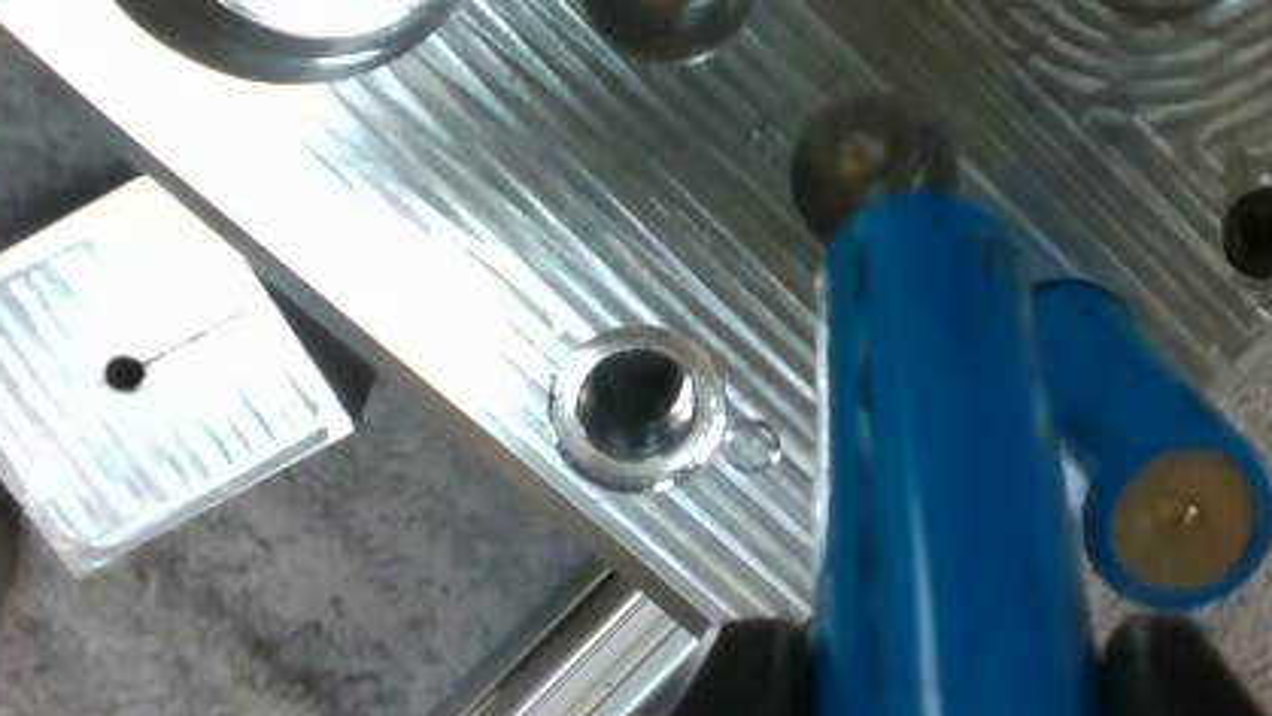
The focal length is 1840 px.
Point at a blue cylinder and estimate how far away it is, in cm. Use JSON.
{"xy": [960, 702], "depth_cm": 9.1}
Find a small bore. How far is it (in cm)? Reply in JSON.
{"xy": [122, 374], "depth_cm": 22.1}
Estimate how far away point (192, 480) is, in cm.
22.4
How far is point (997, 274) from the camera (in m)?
0.135
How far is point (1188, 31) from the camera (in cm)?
20.1
